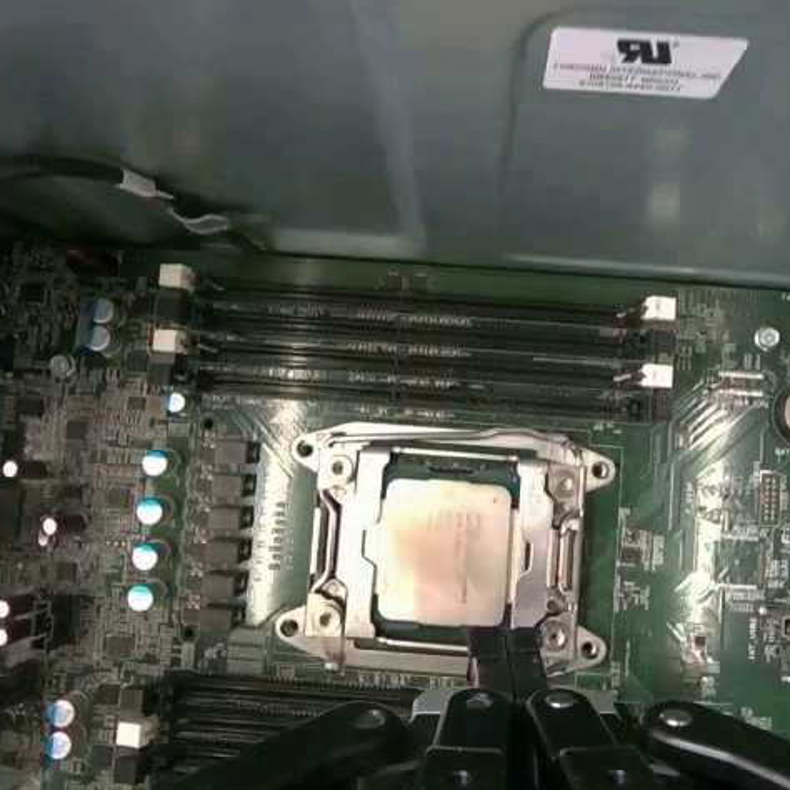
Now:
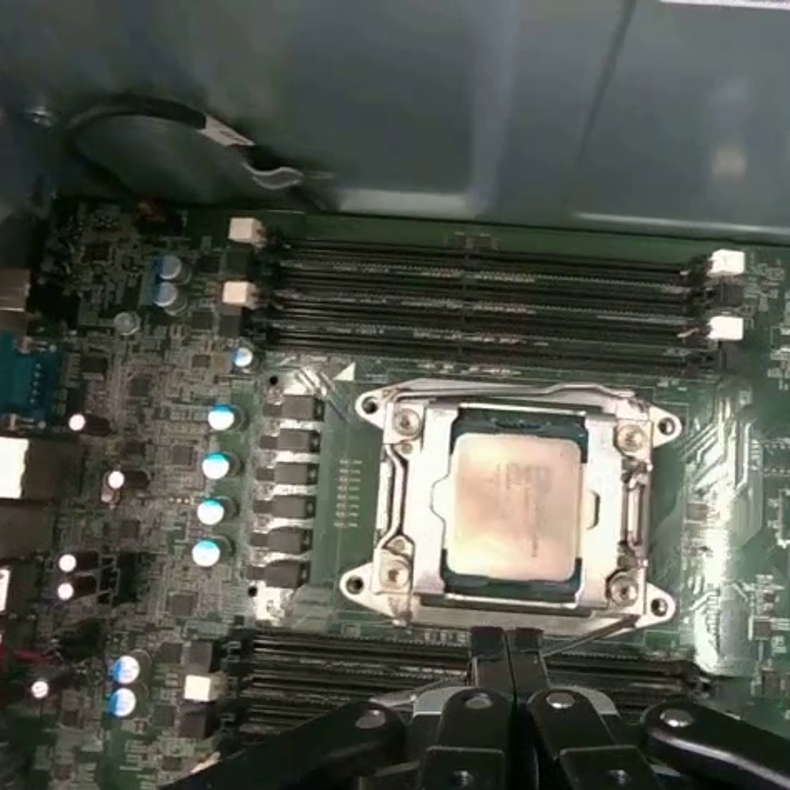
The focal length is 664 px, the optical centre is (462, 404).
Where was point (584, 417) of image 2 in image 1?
[516, 462]
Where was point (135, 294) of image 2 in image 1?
[71, 336]
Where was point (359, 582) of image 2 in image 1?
[293, 625]
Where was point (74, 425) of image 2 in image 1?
[7, 472]
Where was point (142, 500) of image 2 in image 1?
[79, 543]
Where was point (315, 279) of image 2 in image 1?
[250, 321]
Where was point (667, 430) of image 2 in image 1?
[601, 474]
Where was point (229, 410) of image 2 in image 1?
[162, 455]
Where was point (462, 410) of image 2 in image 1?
[395, 455]
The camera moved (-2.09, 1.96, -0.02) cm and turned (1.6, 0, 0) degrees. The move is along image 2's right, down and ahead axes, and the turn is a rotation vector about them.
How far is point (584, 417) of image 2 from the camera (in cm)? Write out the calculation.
Match in image 1: (516, 462)
Lens distortion: small
Corrected for the turn = (516, 462) rotated by (-1.6, 0, 0) degrees = (516, 481)
Shift in x = 516 − 584 = -68 px
Pixels from centre = 516 − 462 = 54 px
Depth = (focal length × move right − pixels from centre × move ahead) / shift = (664 × (-2.09) − 54 × (-0.02)) / (-68) = (-1387.76 − (-1.08)) / (-68) = -1386.68 / (-68) = 20.4 cm
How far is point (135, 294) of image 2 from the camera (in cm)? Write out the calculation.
Match in image 1: (71, 336)
Lens distortion: small
Corrected for the turn = (71, 336) rotated by (-1.6, 0, 0) degrees = (72, 355)
Shift in x = 72 − 135 = -63 px
Pixels from centre = 72 − 462 = -390 px
Depth = (focal length × move right − pixels from centre × move ahead) / shift = (664 × (-2.09) − (-390) × (-0.02)) / (-63) = (-1387.76 − 7.8) / (-63) = -1395.56 / (-63) = 22.2 cm
